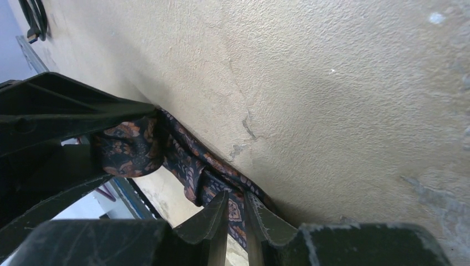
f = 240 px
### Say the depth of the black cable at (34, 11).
34.8 centimetres

